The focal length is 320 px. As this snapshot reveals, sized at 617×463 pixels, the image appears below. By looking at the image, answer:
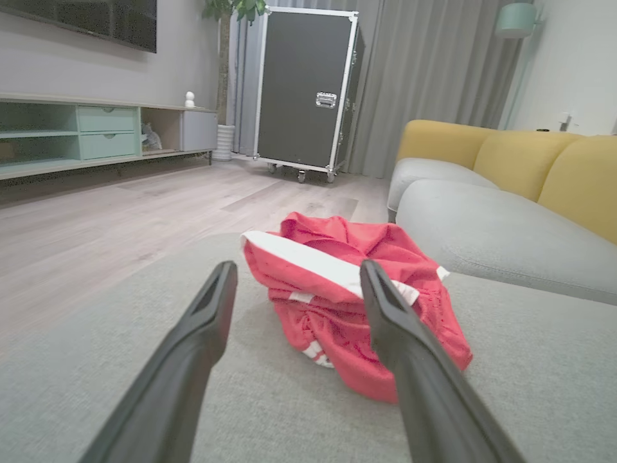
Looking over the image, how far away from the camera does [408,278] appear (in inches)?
10.50

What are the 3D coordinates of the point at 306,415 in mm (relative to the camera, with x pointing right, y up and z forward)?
(-1, -124, 206)

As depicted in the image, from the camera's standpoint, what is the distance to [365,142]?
359.4 cm

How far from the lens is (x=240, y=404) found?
207mm

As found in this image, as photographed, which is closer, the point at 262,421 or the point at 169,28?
the point at 262,421

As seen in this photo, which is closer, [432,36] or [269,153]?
[269,153]

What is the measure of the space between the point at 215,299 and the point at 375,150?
370.8 cm

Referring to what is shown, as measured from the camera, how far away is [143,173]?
231.0 centimetres

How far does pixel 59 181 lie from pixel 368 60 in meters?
3.03

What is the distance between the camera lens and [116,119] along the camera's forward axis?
6.004ft

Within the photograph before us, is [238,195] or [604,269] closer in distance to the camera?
[604,269]

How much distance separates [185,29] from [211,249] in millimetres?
3020

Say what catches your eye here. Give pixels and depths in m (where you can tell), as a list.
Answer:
- TV cabinet (46, 136)
- garment (335, 290): 0.230 m
- black wheeled case (306, 90): 2.524 m

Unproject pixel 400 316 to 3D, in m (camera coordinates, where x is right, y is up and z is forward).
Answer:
(0.023, -0.021, 0.078)

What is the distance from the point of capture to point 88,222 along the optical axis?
4.451ft

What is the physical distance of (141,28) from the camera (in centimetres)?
216.9

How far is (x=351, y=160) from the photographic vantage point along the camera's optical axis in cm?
367.6

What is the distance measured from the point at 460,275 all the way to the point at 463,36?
3.57m
